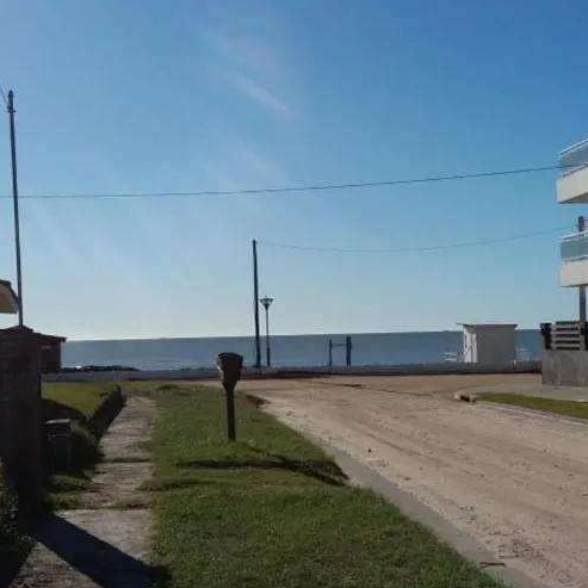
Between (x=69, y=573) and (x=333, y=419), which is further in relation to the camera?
(x=333, y=419)

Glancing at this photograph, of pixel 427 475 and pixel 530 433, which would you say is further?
pixel 530 433

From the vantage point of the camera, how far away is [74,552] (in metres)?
8.03

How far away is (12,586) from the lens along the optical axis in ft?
22.9

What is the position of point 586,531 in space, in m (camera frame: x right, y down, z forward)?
(2.73, 2.22, 9.33)

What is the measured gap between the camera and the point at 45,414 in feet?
51.9

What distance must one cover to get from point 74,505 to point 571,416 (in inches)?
538

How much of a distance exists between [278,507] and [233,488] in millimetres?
1457

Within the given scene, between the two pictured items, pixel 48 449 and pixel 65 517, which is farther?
pixel 48 449

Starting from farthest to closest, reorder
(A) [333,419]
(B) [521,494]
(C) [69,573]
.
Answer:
(A) [333,419], (B) [521,494], (C) [69,573]

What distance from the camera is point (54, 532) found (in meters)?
8.86

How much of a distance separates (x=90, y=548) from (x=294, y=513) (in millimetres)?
2178

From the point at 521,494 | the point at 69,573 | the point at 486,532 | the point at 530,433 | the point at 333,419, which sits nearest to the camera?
the point at 69,573

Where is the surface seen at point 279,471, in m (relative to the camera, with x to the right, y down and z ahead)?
(-0.18, 2.29, 12.93)

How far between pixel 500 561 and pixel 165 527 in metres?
2.93

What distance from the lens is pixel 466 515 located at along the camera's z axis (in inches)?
402

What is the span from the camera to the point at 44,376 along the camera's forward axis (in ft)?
145

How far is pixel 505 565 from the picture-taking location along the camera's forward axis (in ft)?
25.6

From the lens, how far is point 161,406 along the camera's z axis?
2572 cm

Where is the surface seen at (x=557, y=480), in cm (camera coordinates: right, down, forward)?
(337, 238, 1276)

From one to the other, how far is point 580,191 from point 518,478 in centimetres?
2276

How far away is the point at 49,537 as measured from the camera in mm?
8641

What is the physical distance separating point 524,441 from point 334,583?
11.3 meters
